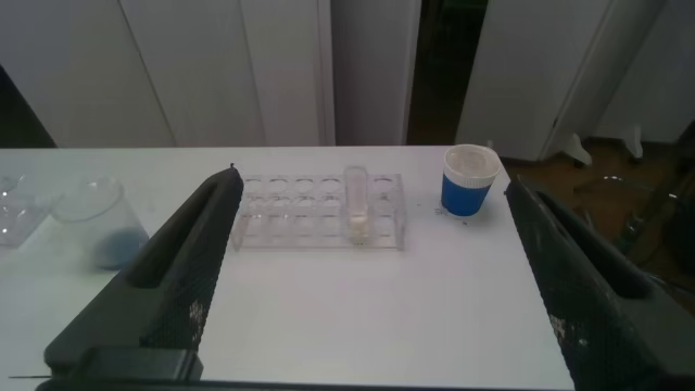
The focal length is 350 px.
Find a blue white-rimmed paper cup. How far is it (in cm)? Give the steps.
Position in the image: (471, 161)
Edges: (468, 215), (474, 145)
Span in the image = √((474 - 468)² + (215 - 145)²) = 70 px
Physical span ≈ 10.1 cm
Depth = focal length · physical span / span in the image = 350 · 10.1 / 70 = 50.5 cm
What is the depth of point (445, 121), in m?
2.003
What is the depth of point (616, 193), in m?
1.511
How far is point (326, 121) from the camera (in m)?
1.151
